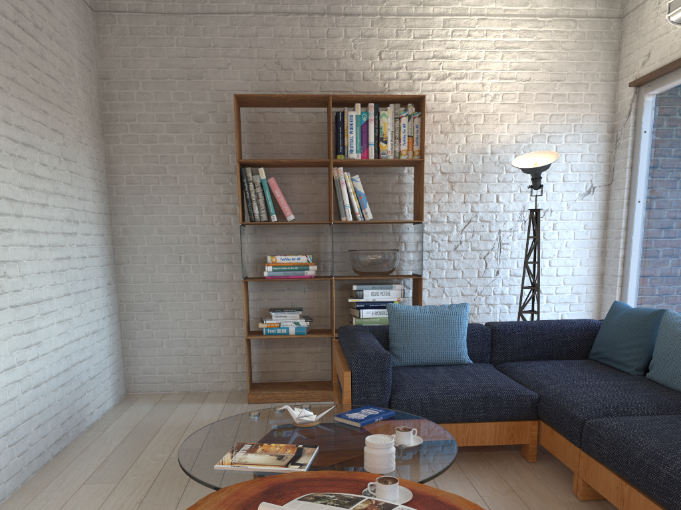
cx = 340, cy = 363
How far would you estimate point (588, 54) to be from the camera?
443 centimetres

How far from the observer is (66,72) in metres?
3.63

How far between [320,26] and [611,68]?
7.39ft

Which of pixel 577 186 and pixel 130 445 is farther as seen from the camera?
pixel 577 186

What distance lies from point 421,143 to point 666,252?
189 cm

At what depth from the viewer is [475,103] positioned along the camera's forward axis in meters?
4.44

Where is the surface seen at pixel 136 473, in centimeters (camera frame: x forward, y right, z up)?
(305, -107, -58)

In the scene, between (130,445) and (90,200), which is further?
(90,200)

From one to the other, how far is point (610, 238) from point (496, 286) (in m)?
0.97

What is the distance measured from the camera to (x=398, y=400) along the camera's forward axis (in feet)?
9.85

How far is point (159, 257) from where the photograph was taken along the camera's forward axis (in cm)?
451

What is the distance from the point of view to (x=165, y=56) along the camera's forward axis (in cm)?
423

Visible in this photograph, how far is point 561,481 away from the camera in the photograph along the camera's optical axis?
2879mm

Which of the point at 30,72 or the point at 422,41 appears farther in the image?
the point at 422,41

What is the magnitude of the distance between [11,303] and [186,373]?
6.31 feet

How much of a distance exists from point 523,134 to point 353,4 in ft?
5.23

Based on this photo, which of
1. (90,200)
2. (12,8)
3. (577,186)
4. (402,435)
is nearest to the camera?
(402,435)

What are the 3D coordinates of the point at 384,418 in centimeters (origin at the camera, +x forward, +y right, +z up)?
(254, 19, -24)

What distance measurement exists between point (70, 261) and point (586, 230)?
385cm

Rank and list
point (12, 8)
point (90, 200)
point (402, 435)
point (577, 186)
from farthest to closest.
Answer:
point (577, 186)
point (90, 200)
point (12, 8)
point (402, 435)

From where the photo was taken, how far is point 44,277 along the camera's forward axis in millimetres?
3232

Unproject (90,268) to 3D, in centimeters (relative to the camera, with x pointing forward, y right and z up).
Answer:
(394, -170, 64)

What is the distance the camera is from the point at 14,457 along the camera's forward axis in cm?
285
